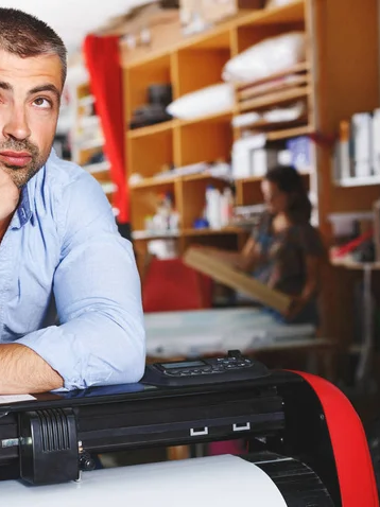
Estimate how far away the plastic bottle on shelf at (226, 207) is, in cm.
537.9
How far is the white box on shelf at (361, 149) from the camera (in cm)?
401.6
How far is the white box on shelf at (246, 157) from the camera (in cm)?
489.1
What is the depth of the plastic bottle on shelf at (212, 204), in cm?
552.3
